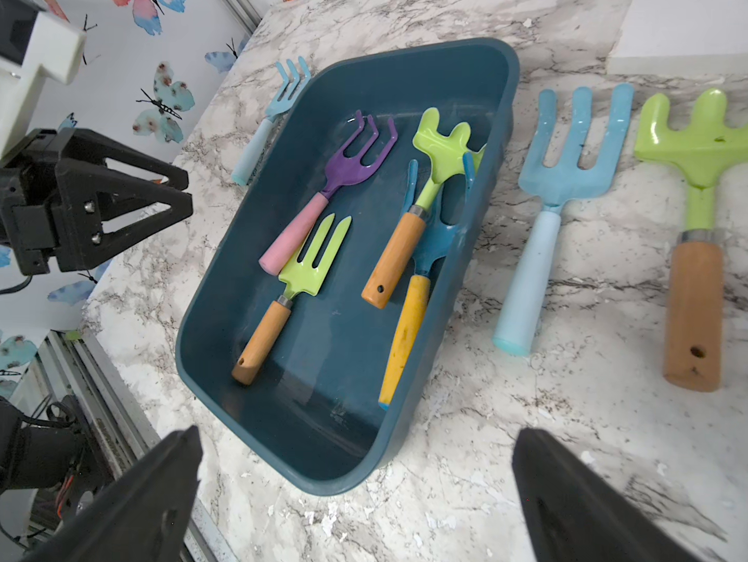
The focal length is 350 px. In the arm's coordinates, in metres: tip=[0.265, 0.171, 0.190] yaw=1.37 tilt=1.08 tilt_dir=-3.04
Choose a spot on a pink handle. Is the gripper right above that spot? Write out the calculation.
Pink handle: at (291, 239)
Spot straight below the gripper: (482, 469)
Gap right in the image ≈ -0.154 m
Gap up in the image ≈ 0.196 m
Image right, in the arm's axes = (cos(yaw), sin(yaw)) = (cos(1.37), sin(1.37)) = (0.199, 0.980)
Image up, in the arm's axes = (-sin(yaw), cos(yaw)) = (-0.980, 0.199)
Move = gap right × image right + gap up × image up = -0.154 × (0.199, 0.980) + 0.196 × (-0.980, 0.199) = (-0.223, -0.112) m
Goal = tip + move = (0.265, 0.171) + (-0.223, -0.112) = (0.042, 0.059) m
Length of the move = √((-0.223)² + (-0.112)²) = 0.250 m
Lined up (within 0.02 m)? 0.250 ≥ 0.02, so no
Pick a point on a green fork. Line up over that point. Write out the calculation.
Green fork: at (301, 276)
Spot straight below the gripper: (482, 469)
Gap right in the image ≈ -0.152 m
Gap up in the image ≈ 0.164 m
Image right, in the arm's axes = (cos(yaw), sin(yaw)) = (cos(1.37), sin(1.37)) = (0.199, 0.980)
Image up, in the arm's axes = (-sin(yaw), cos(yaw)) = (-0.980, 0.199)
Move = gap right × image right + gap up × image up = -0.152 × (0.199, 0.980) + 0.164 × (-0.980, 0.199) = (-0.191, -0.116) m
Goal = tip + move = (0.265, 0.171) + (-0.191, -0.116) = (0.074, 0.055) m
Length of the move = √((-0.191)² + (-0.116)²) = 0.223 m
Lined up already (within 0.02 m)? 0.223 ≥ 0.02, so no
